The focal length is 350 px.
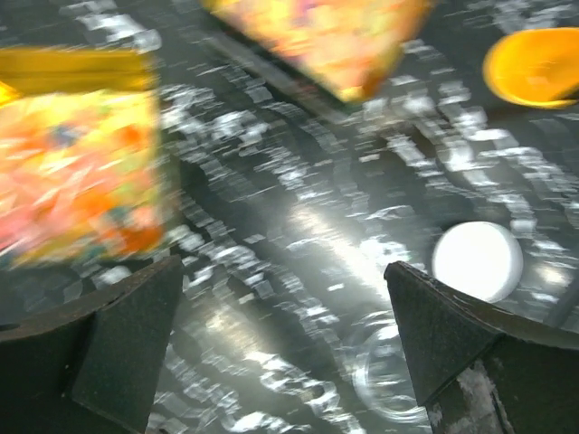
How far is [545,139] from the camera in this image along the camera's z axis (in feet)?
1.29

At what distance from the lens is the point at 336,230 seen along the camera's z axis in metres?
0.36

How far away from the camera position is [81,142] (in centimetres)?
31.6

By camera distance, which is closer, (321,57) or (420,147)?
(321,57)

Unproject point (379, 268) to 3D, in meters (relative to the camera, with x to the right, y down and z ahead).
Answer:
(0.092, 0.051, 0.366)

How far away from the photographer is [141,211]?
32.3 centimetres

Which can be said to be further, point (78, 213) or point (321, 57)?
point (321, 57)

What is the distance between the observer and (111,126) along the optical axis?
1.058 feet

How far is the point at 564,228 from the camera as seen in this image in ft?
1.30

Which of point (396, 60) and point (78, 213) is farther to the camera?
point (396, 60)

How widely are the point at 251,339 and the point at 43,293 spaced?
198mm

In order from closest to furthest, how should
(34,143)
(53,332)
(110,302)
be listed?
(53,332)
(110,302)
(34,143)

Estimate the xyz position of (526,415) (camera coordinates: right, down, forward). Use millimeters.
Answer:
(42, 35, 62)

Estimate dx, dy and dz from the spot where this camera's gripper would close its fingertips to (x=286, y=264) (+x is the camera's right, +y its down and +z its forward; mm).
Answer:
(-3, 25, 204)

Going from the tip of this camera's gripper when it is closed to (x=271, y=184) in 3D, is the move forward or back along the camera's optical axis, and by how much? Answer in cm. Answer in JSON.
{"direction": "forward", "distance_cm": 20.3}

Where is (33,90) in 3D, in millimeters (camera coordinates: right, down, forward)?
(-231, -116, 313)

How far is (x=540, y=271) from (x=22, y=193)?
1.731 ft

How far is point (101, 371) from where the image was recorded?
0.09 metres

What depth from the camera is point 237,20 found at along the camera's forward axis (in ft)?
1.07

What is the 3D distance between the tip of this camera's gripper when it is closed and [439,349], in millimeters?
71

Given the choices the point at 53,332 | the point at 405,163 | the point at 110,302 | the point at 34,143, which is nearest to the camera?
the point at 53,332

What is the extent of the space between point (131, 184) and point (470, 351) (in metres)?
0.31

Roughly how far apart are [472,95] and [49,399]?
17.12 inches

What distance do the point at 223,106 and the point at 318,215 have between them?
0.14 m

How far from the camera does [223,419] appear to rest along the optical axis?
0.34m

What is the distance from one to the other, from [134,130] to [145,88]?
42mm

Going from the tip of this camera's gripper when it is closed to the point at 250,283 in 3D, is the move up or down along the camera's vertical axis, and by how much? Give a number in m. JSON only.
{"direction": "down", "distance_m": 0.043}
